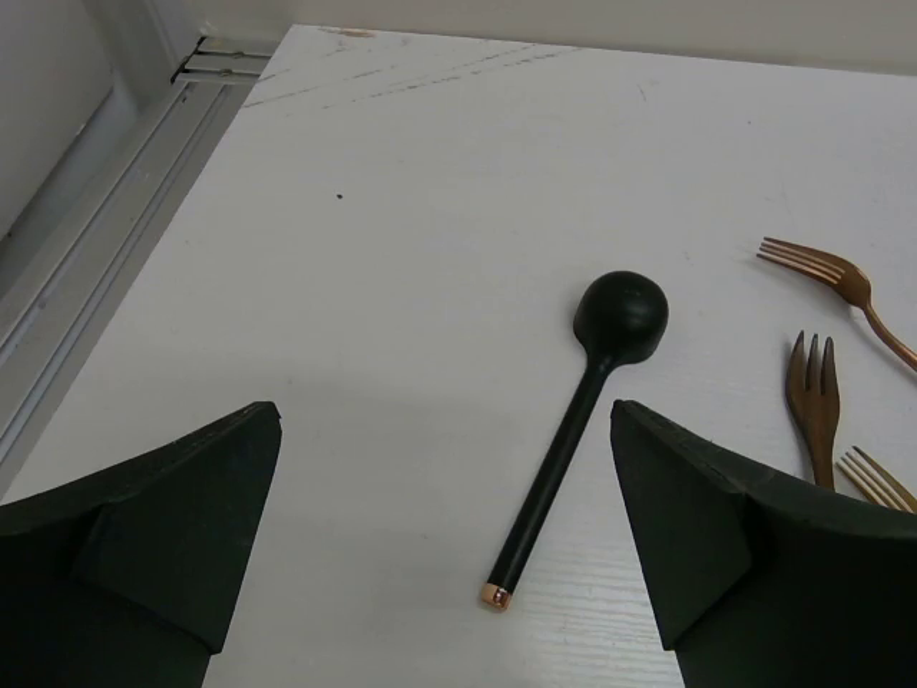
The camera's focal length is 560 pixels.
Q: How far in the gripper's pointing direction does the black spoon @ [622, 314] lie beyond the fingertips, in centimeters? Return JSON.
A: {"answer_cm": 10.1}
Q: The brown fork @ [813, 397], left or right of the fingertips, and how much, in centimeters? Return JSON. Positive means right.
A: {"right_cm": 17.5}
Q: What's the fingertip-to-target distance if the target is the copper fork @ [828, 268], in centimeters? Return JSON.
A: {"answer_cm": 27.0}
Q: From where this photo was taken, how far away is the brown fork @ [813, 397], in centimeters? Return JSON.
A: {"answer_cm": 26.7}
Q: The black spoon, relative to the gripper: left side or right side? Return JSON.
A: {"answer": "right"}
